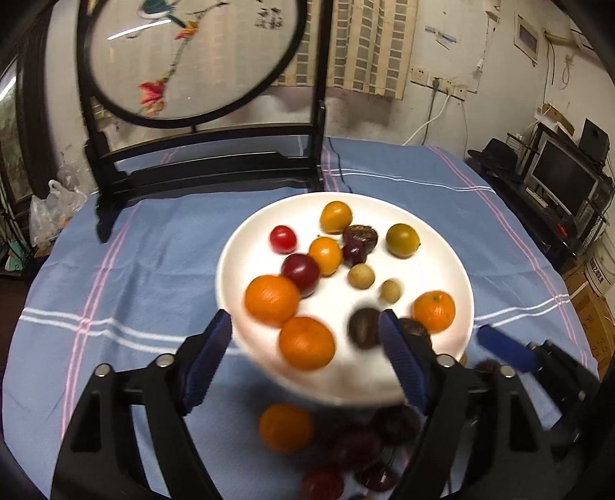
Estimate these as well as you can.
How far off is the spot at [202, 343] from whoever took this picture, in mm? Use a full sentence.
The scene depth at the spot at [202, 343] is 83 mm.

Say which is nearer to the lens: the white plate at [442, 246] or the small tan fruit at [390, 291]. Use a full sentence.
In the depth comparison of the white plate at [442, 246] and the small tan fruit at [390, 291], the closer one is the small tan fruit.

From the white plate at [442, 246], how far is the small tan fruit at [390, 291], in mm? Use a full sentence.
The real-world distance between the white plate at [442, 246] and the small tan fruit at [390, 291] is approximately 104 mm.

Who's closer to the camera, the spot at [371, 282] or the spot at [408, 170]? Use a full sentence.
In the comparison between the spot at [371, 282] and the spot at [408, 170], the closer to the camera is the spot at [371, 282].

Which is closer to the camera if you compare the spot at [394, 72] and the spot at [425, 95]? Use a full sentence.
Comparing how far the spot at [394, 72] and the spot at [425, 95] are from the camera, the nearer is the spot at [394, 72].

Compute the depth of the spot at [329, 454] in camera coordinates. (in mm) Use a full sentence.
From the lens, the spot at [329, 454] is about 113 mm away.

What's the distance from my viewpoint to the spot at [472, 215], in mm? Use a full sentence.
From the lens, the spot at [472, 215] is about 356 mm away.

